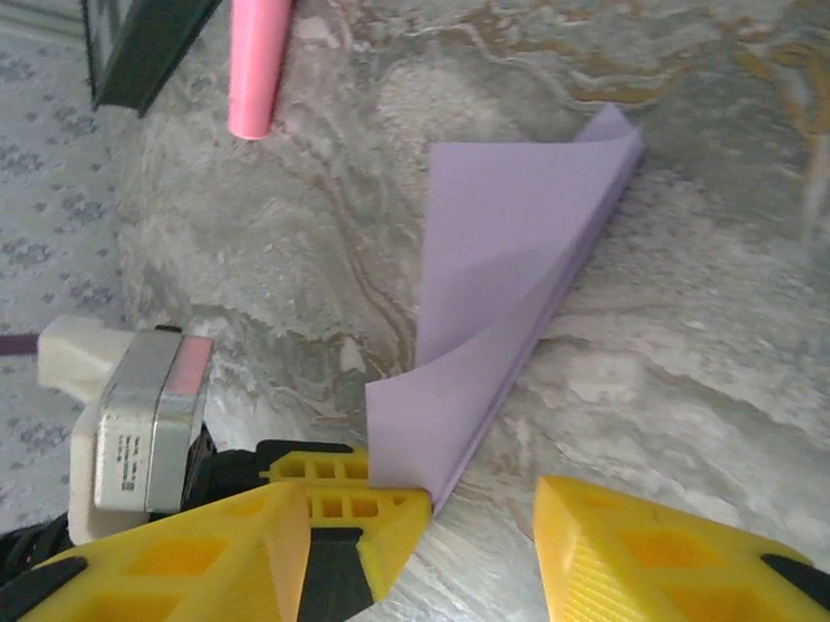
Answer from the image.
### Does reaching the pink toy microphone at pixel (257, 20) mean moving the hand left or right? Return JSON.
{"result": "left"}

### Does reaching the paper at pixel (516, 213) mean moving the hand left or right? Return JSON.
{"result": "right"}

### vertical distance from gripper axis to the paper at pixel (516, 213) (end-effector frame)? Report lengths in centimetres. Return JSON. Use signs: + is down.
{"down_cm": -3.0}

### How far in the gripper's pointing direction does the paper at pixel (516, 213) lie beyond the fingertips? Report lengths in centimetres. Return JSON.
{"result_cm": 9.5}

